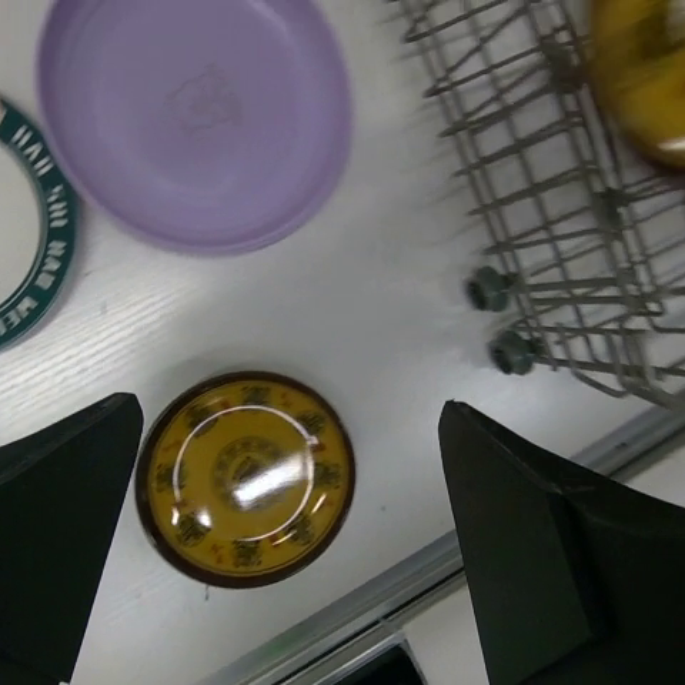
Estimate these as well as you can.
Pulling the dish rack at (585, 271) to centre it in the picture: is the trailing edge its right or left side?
right
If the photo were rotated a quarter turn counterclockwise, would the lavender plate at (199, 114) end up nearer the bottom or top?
bottom
